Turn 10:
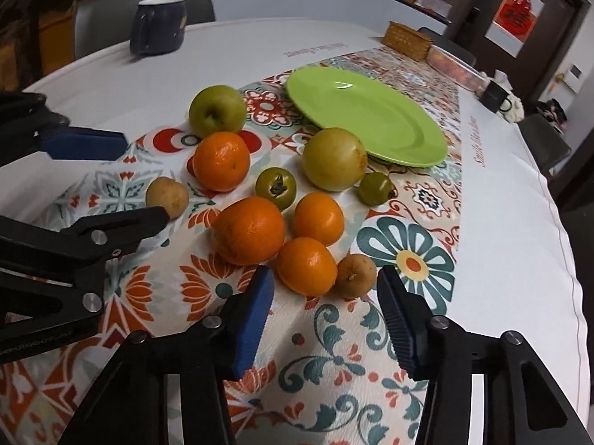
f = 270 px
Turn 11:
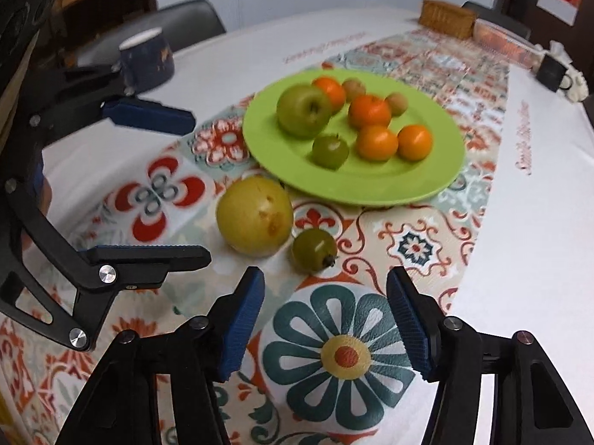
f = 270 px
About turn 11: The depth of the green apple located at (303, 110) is 21.2cm.
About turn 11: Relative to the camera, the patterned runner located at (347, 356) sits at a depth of 13.4cm.
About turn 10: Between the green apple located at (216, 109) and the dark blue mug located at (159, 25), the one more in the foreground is the green apple.
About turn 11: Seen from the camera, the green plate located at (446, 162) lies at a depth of 21.5cm.
